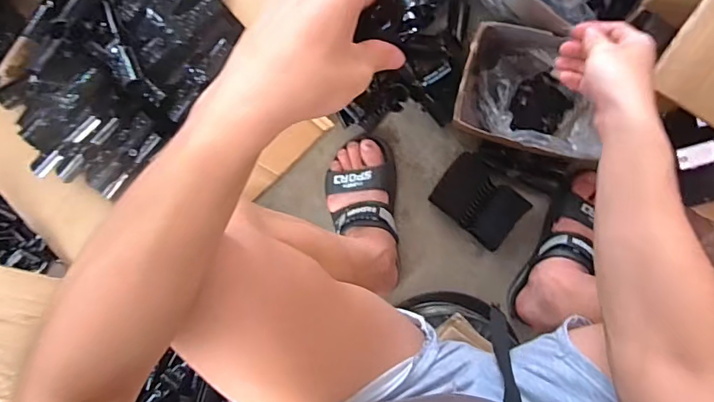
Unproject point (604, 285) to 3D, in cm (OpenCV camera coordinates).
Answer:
(21.9, 7.5, 41.1)

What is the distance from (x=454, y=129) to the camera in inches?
28.36

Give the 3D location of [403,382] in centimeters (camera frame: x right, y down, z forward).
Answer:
(4.8, 18.8, 48.1)

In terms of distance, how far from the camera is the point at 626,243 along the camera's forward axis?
399 mm

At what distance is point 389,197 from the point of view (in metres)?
0.73

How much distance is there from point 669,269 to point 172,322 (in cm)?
37.7

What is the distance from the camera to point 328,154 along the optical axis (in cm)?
76.0

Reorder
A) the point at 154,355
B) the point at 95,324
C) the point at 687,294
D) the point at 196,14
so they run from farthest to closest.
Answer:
1. the point at 196,14
2. the point at 687,294
3. the point at 154,355
4. the point at 95,324

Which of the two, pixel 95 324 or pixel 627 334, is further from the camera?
pixel 627 334

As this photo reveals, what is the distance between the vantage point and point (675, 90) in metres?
0.49

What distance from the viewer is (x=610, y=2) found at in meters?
0.68

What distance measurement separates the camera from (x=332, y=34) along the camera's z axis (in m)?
0.26

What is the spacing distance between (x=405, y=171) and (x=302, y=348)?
0.42 m

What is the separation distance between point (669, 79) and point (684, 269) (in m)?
0.23

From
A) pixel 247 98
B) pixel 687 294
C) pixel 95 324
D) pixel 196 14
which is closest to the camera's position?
pixel 247 98

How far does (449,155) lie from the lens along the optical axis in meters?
0.73

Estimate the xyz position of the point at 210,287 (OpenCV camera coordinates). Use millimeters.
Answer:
(-100, 59, 317)

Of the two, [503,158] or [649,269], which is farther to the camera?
[503,158]

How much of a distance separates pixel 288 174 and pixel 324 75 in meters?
0.50

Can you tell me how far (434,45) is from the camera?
0.69 m

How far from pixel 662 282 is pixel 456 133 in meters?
0.40

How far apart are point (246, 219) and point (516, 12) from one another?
0.49 meters

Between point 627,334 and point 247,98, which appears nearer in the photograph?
point 247,98
